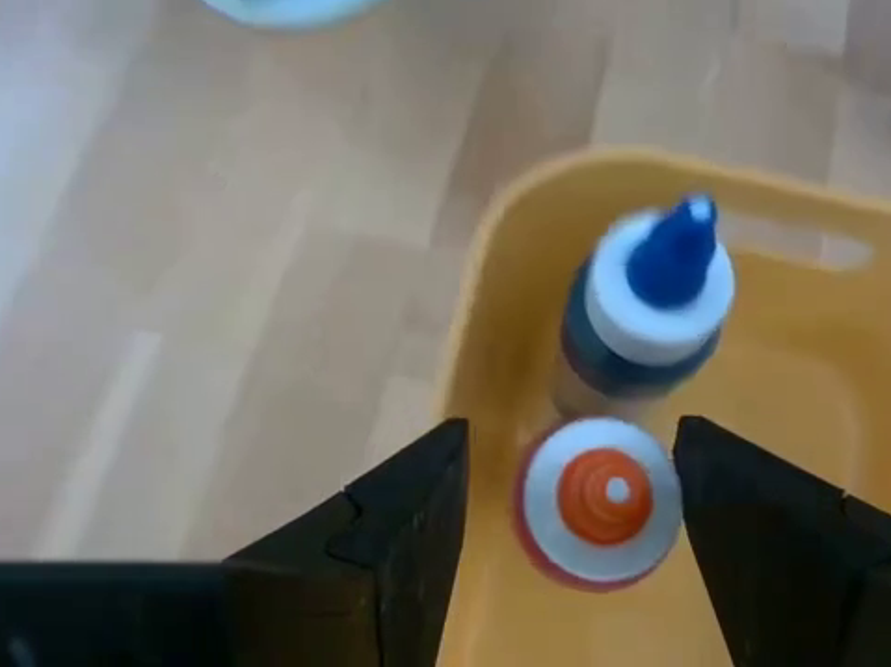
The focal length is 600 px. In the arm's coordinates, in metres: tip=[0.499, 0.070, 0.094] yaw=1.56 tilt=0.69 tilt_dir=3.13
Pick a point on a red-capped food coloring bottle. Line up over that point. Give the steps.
Red-capped food coloring bottle: pixel (599, 504)
Going straight down, the gripper lands at: (579, 443)
Offset right in the picture ~ 0.003 m
Offset up in the picture ~ -0.012 m
Picture right, in the arm's axes = (cos(yaw), sin(yaw)) = (cos(1.56), sin(1.56)) = (0.011, 1.000)
Picture up, in the arm's axes = (-sin(yaw), cos(yaw)) = (-1.000, 0.011)
Move = offset right * picture right + offset up * picture up = 0.003 * (0.011, 1.000) + (-0.012) * (-1.000, 0.011) = (0.012, 0.003) m
Target = tip + move = (0.499, 0.070) + (0.012, 0.003) = (0.511, 0.073) m
Length of the move = sqrt(0.012**2 + 0.003**2) = 0.012 m
Lined up already (within 0.02 m)? 0.012 < 0.02, so yes
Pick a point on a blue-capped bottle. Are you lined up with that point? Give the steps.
Blue-capped bottle: pixel (659, 307)
Going straight down, the gripper lands at: (579, 443)
Offset right in the picture ~ 0.015 m
Offset up in the picture ~ 0.023 m
Picture right, in the arm's axes = (cos(yaw), sin(yaw)) = (cos(1.56), sin(1.56)) = (0.011, 1.000)
Picture up, in the arm's axes = (-sin(yaw), cos(yaw)) = (-1.000, 0.011)
Move = offset right * picture right + offset up * picture up = 0.015 * (0.011, 1.000) + 0.023 * (-1.000, 0.011) = (-0.023, 0.015) m
Target = tip + move = (0.499, 0.070) + (-0.023, 0.015) = (0.476, 0.085) m
Length of the move = sqrt((-0.023)**2 + 0.015**2) = 0.027 m
Lined up (within 0.02 m)? 0.027 >= 0.02, so no
